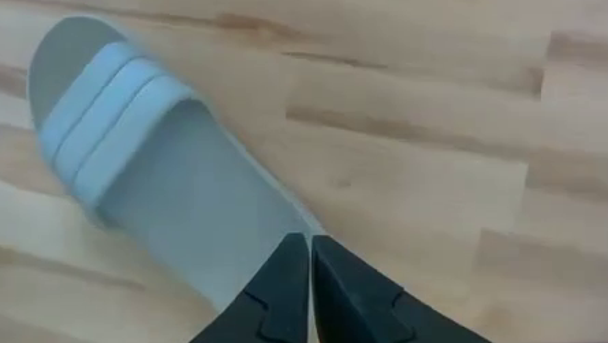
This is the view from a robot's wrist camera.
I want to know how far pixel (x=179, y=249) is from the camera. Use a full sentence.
Pixel (x=179, y=249) lies at roughly 29.7 centimetres from the camera.
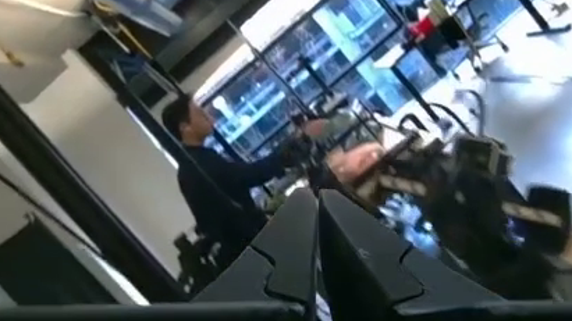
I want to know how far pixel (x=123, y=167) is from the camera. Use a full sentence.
Pixel (x=123, y=167) lies at roughly 375.4 centimetres from the camera.
